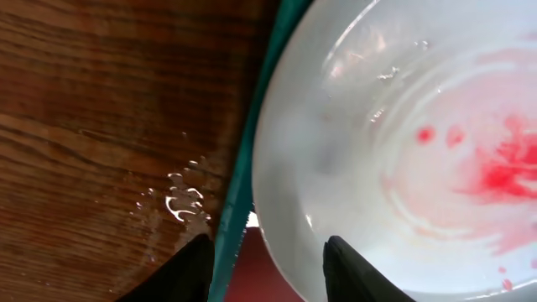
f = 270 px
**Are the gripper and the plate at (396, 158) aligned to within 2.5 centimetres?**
no

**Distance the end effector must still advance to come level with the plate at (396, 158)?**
roughly 26 millimetres

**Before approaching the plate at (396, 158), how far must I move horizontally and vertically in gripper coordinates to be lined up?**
right by 52 millimetres and up by 22 millimetres

